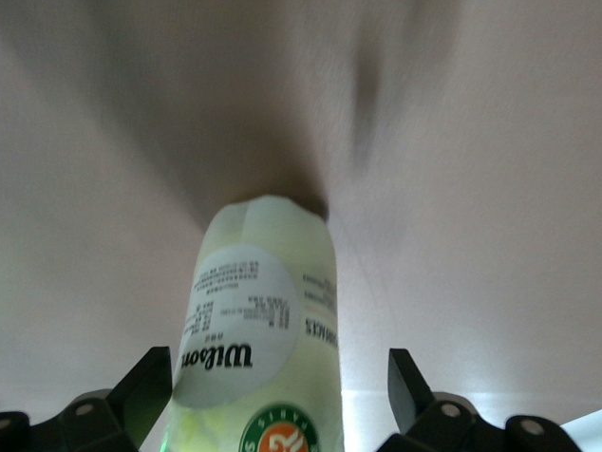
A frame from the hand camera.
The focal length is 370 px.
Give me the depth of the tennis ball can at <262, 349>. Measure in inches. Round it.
I'd say 5 inches.
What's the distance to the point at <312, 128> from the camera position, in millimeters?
The point at <312, 128> sits about 159 millimeters away.
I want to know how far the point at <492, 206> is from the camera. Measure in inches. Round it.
Its depth is about 8 inches.
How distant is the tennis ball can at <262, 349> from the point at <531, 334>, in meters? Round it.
Roughly 0.29 meters in a straight line.
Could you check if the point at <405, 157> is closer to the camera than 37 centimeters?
Yes
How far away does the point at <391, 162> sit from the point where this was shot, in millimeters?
Somewhere near 174 millimeters.
